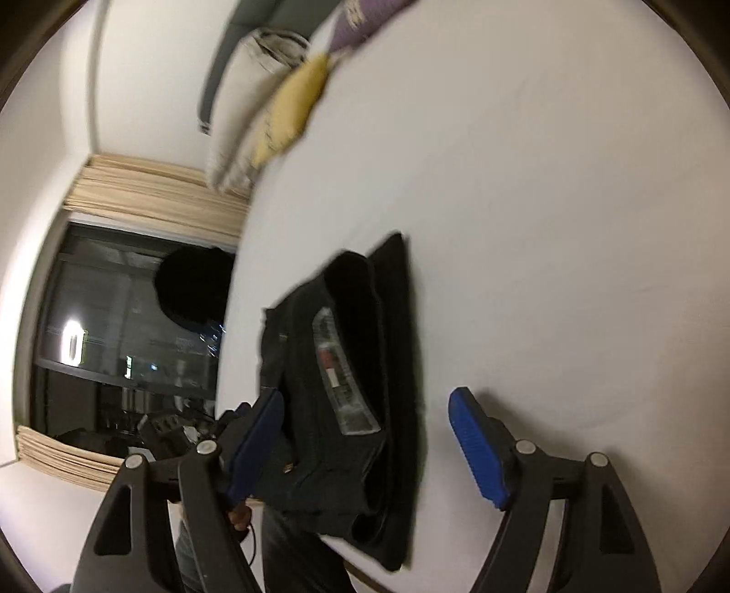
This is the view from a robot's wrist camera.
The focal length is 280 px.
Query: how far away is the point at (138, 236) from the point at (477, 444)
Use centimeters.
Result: Approximately 325.3 cm.
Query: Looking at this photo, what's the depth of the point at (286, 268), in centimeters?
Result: Depth: 45.5 cm.
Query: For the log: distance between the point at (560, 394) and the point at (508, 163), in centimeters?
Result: The distance is about 12.7 cm.
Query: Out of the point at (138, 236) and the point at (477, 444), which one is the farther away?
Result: The point at (138, 236) is the more distant one.
